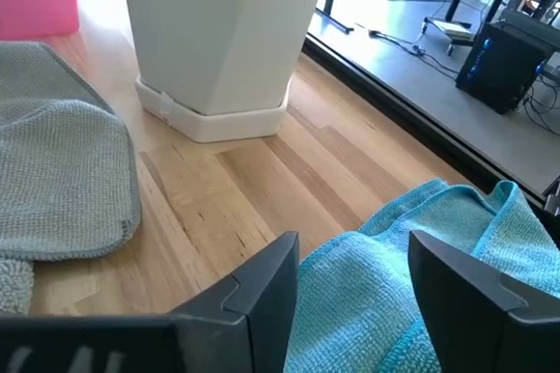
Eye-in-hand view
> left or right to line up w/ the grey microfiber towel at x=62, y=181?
Left
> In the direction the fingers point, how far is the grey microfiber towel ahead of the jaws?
8.7 centimeters
